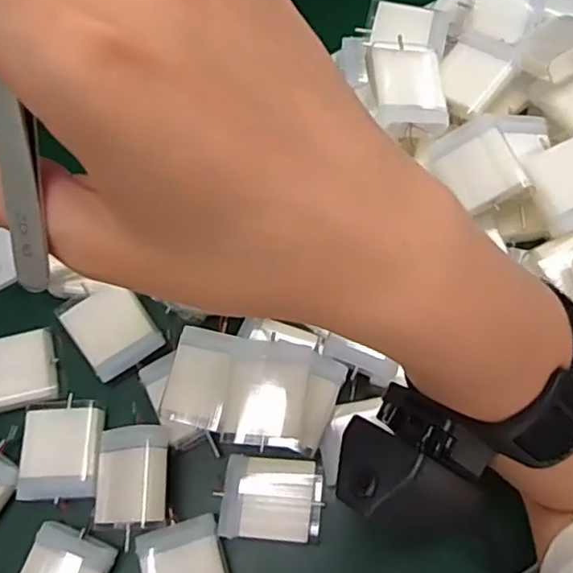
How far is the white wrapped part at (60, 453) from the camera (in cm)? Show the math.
Endpoints: (56, 407), (56, 503)
Real size ≈ 5.3 cm
Apparent size = 503 - 407 = 96 px
Focal length ≈ 630 px
Depth = focal length · real size / apparent size = 630 · 5.3 / 96 = 34.8 cm
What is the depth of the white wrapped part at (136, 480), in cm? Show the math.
Endpoints: (131, 425), (127, 551)
Real size ≈ 6.6 cm
Apparent size = √((131 - 127)² + (551 - 425)²) = 126 px
Depth = focal length · real size / apparent size = 630 · 6.6 / 126 = 33.0 cm
